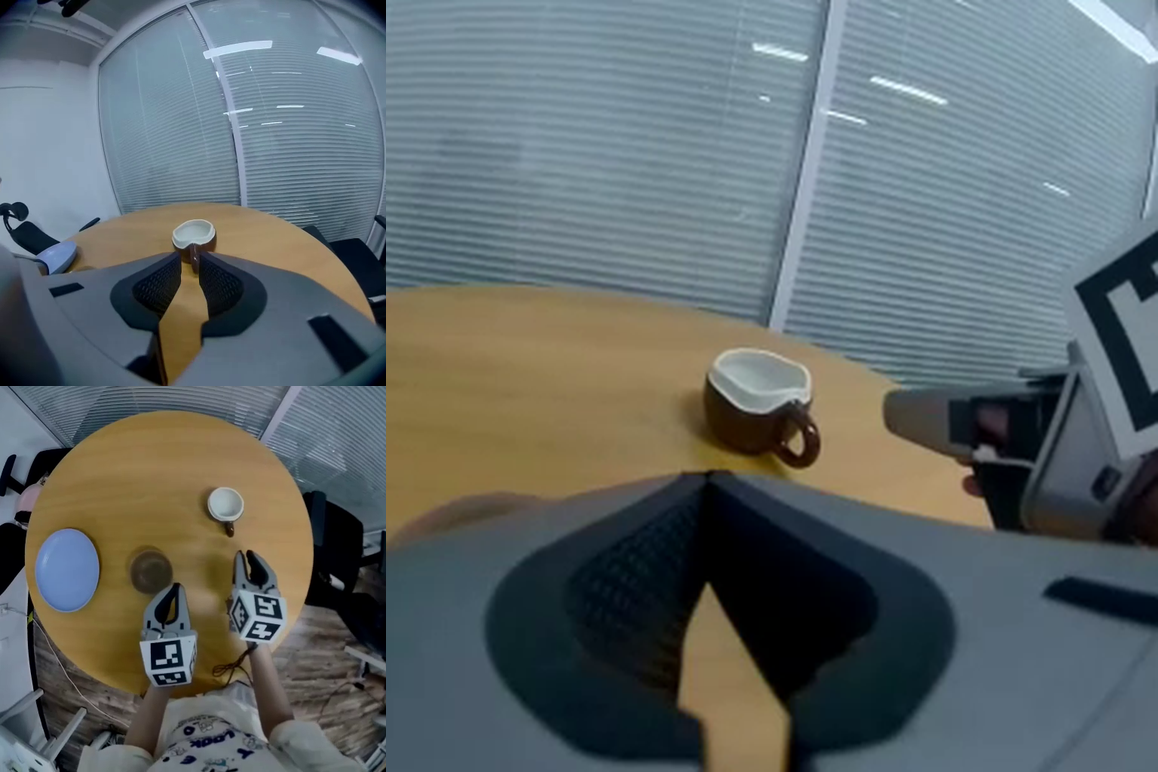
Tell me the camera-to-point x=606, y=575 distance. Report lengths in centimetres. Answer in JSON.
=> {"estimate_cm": 6.8}
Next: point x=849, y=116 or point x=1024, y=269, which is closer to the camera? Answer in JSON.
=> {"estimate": "point x=849, y=116"}
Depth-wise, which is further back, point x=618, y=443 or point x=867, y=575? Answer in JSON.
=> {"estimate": "point x=618, y=443"}
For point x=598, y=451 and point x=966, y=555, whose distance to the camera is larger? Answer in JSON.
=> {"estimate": "point x=598, y=451"}
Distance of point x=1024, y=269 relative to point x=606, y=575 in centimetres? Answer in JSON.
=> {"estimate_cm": 104.0}
